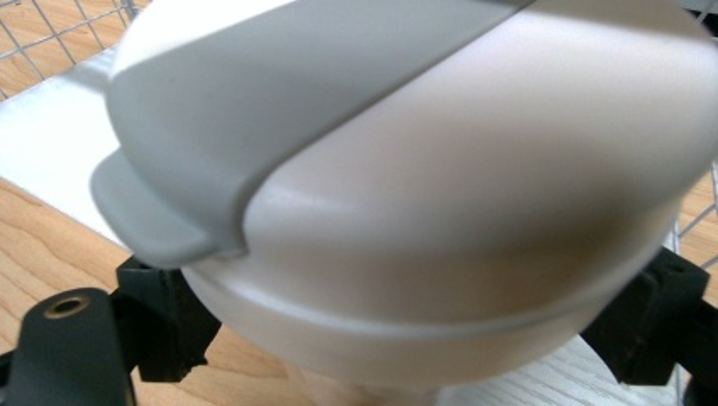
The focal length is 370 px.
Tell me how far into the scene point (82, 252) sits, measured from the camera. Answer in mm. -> around 184 mm
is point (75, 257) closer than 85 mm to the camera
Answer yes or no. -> no
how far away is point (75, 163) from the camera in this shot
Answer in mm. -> around 205 mm
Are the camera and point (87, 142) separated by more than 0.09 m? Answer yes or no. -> yes
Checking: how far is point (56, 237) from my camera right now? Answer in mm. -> around 191 mm
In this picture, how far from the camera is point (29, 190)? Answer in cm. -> around 19.3 cm
